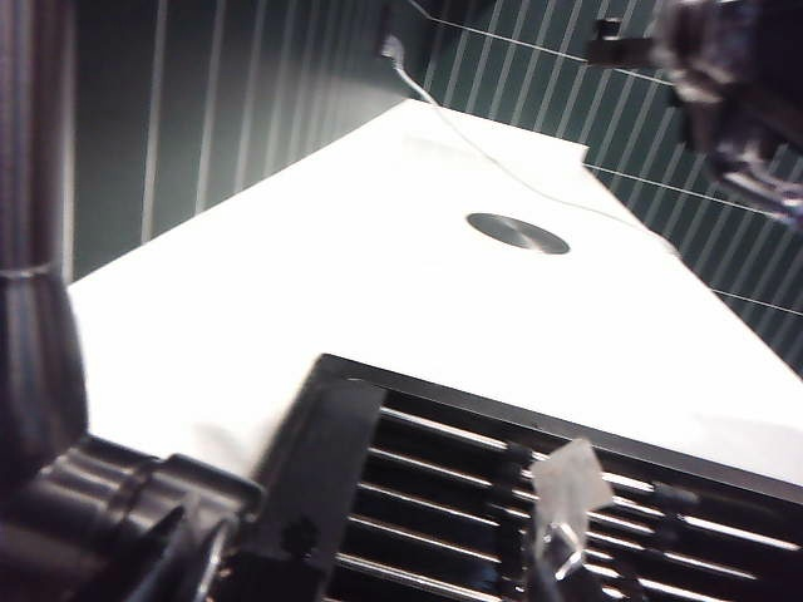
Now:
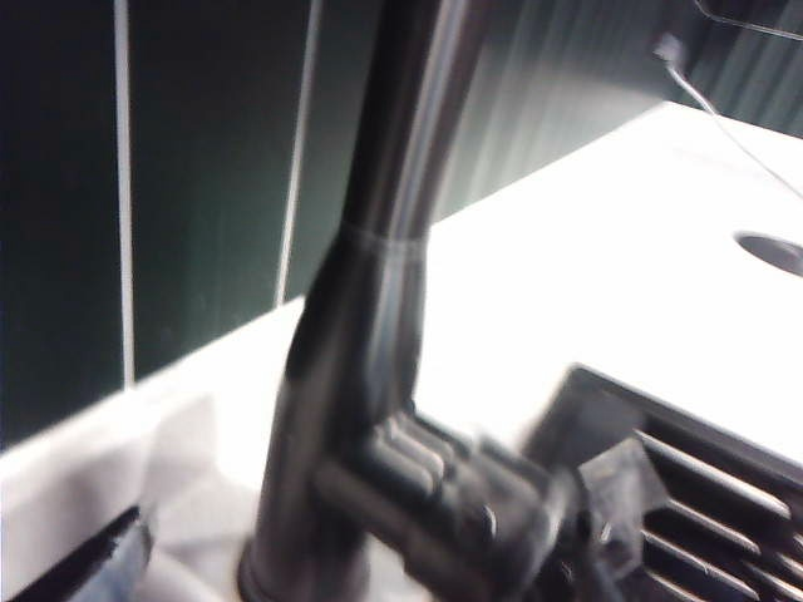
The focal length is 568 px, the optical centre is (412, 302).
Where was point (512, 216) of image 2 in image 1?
[252, 217]
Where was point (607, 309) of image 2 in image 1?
[354, 297]
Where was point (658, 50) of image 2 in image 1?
[384, 50]
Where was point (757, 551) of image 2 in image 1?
[488, 487]
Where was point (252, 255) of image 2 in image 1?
out of view
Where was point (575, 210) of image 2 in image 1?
[324, 204]
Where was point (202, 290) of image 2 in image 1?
out of view
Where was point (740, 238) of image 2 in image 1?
[471, 219]
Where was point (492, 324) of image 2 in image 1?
[238, 328]
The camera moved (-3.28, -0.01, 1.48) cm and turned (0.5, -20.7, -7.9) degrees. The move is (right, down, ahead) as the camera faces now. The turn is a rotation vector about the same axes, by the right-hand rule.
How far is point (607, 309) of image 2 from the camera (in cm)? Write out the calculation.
Same point in image 1: (354, 297)
Lens distortion: small
Without the rotation = (354, 297) rotated by (-0.5, 20.7, 7.9) degrees = (563, 308)
Disparity in x = 563 - 607 = -44 px
Pixels from centre = 563 - 412 = 151 px
Depth = (focal length * move right - pixels from centre * move ahead) / disparity = (568 * (-3.28) - 151 * 1.48) / (-44) = (-1863.04 - 223.48) / (-44) = -2086.52 / (-44) = 47.4 cm
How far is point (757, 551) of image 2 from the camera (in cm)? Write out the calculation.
Same point in image 1: (488, 487)
Lens distortion: small
Without the rotation = (488, 487) rotated by (-0.5, 20.7, 7.9) degrees = (686, 539)
Disparity in x = 686 - 757 = -71 px
Pixels from centre = 686 - 412 = 274 px
Depth = (focal length * move right - pixels from centre * move ahead) / disparity = (568 * (-3.28) - 274 * 1.48) / (-71) = (-1863.04 - 405.52) / (-71) = -2268.56 / (-71) = 32.0 cm
